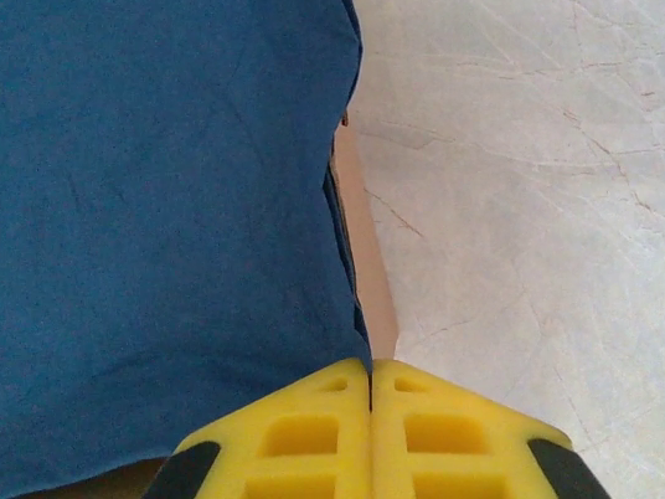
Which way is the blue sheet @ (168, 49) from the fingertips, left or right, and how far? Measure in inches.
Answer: 2.2 in left
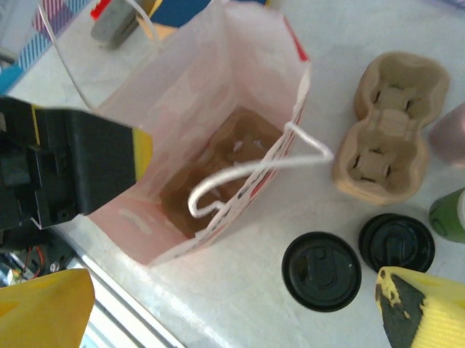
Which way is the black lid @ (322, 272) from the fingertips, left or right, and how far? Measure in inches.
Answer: 4.0 in right
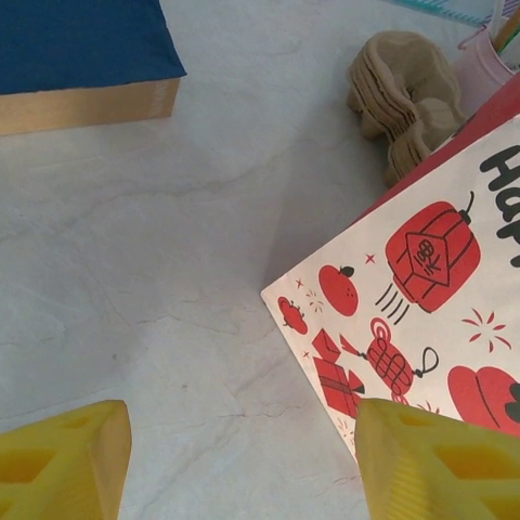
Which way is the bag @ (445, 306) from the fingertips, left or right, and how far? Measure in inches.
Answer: 4.0 in right
